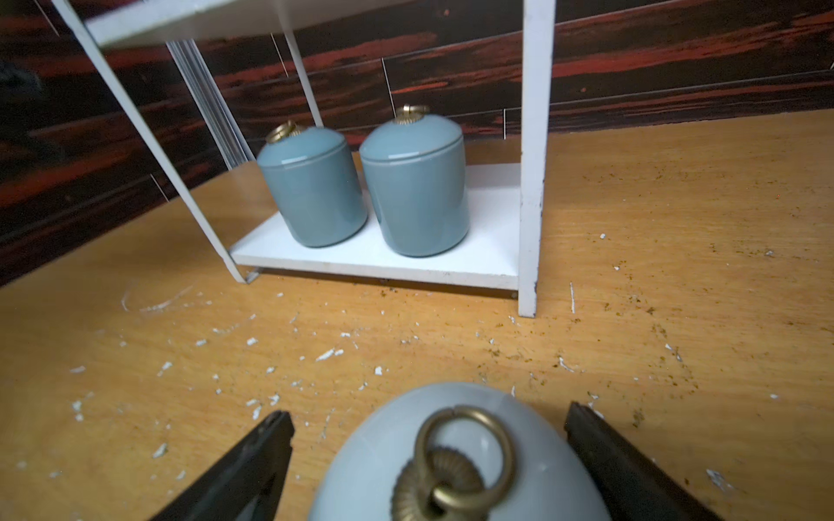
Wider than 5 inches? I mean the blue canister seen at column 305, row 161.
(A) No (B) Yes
A
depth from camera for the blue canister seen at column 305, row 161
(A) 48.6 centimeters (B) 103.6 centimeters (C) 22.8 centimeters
C
